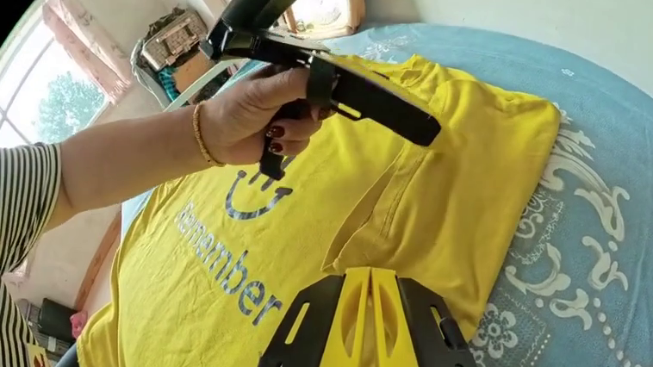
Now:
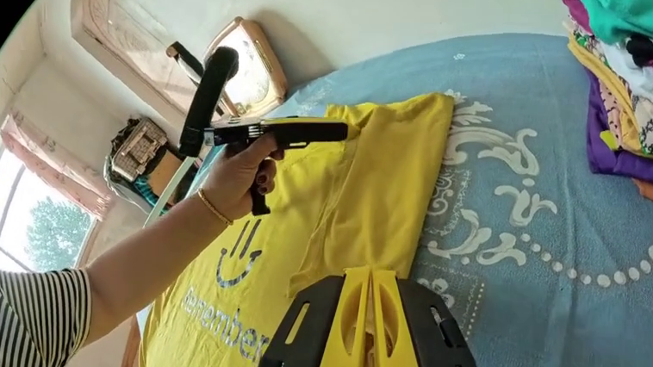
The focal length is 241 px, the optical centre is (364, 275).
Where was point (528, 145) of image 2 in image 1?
[620, 205]
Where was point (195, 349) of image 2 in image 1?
[181, 279]
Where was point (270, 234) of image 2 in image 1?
[308, 174]
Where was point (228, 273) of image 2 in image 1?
[242, 202]
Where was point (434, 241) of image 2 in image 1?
[514, 267]
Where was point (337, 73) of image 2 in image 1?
[424, 26]
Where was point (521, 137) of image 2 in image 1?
[616, 194]
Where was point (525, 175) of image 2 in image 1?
[611, 236]
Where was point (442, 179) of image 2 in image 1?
[534, 199]
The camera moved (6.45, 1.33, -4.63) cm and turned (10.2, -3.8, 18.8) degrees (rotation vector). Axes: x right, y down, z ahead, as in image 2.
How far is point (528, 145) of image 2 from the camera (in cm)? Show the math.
Match in image 1: (620, 205)
Lens distortion: too large to triangulate
Estimated depth ≈ 20.2 cm
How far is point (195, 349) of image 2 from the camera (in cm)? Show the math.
Match in image 1: (181, 279)
Lens distortion: too large to triangulate
Estimated depth ≈ 33.5 cm
